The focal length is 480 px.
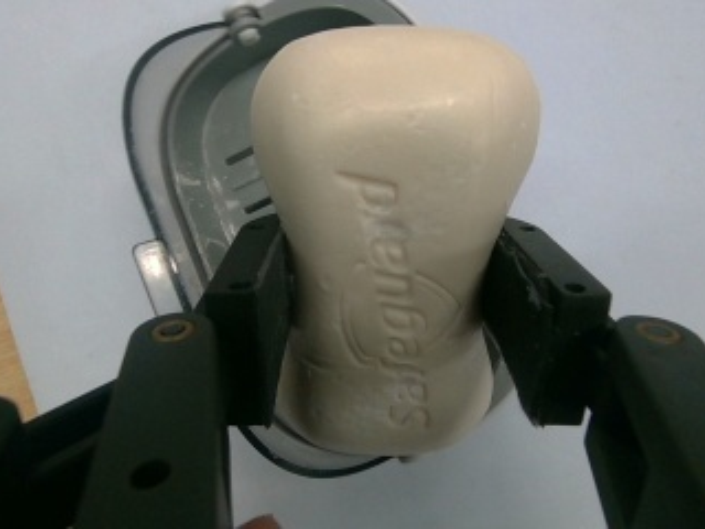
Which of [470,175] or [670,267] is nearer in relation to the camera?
[470,175]

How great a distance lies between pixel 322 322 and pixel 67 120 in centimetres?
14.7

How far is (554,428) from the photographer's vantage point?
17.1 centimetres

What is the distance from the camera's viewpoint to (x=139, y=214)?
0.598 ft

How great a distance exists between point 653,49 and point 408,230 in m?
0.16

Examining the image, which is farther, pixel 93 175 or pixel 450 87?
pixel 93 175

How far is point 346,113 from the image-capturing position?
80mm

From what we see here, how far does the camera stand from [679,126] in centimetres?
17.7

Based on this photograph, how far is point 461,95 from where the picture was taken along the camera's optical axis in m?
0.08

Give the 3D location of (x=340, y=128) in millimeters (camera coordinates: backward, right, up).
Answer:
(-81, -2, 23)

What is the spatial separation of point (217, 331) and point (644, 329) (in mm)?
68

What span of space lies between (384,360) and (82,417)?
0.177 ft

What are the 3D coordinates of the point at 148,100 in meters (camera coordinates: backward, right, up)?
(-0.126, -0.054, 0.043)

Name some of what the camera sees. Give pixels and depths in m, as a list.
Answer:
- grey soap dish (199, 166): 0.142 m

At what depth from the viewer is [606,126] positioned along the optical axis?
0.18 meters

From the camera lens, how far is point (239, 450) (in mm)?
170

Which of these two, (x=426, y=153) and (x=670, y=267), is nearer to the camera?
(x=426, y=153)

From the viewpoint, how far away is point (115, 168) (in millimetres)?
182
